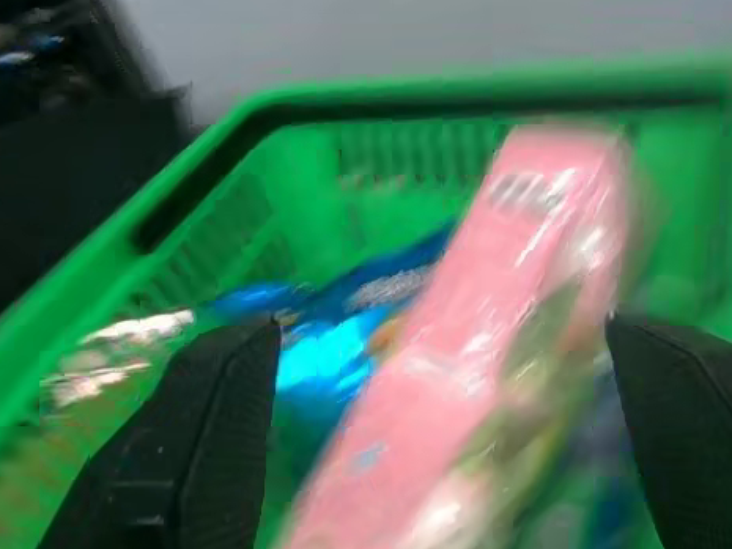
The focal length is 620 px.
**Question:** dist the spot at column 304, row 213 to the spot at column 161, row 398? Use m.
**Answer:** ~0.318 meters

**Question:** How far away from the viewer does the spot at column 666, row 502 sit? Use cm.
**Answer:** ~8.0 centimeters

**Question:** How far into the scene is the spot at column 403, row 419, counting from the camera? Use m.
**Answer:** ~0.195 meters

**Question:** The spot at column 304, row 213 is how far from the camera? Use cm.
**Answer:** ~38.6 centimeters

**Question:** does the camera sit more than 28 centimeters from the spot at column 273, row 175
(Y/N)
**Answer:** Y

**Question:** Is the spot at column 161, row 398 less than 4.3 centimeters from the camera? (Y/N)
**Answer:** N

